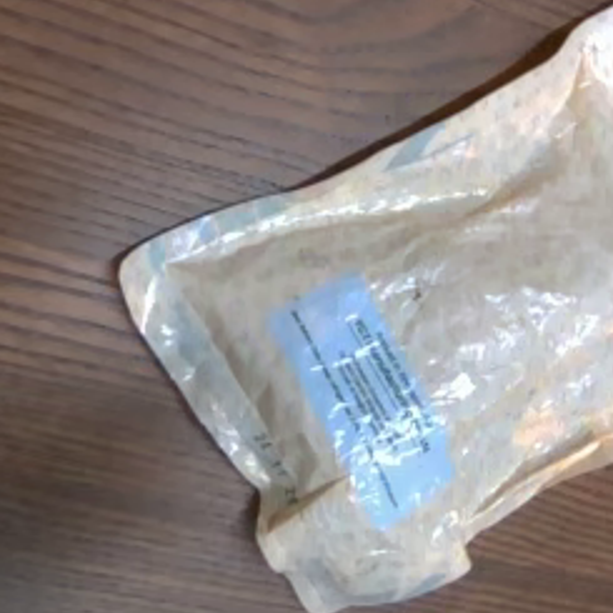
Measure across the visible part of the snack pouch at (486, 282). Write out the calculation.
True size ≈ 13.0 cm
Edge pixels: (413, 137), (581, 470)
Apparent size = √((581 - 413)² + (470 - 137)²) = 373 px
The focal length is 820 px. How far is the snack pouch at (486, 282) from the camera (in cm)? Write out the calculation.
Distance = focal length · true size / apparent size = 820 · 13.0 / 373 = 28.6 cm
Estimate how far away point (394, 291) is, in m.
0.258
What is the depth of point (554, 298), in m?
0.265
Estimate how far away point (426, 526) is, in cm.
26.0
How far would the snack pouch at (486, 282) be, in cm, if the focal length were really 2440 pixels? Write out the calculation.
Distance = focal length · true size / apparent size = 2440 · 13.0 / 373 = 85.0 cm
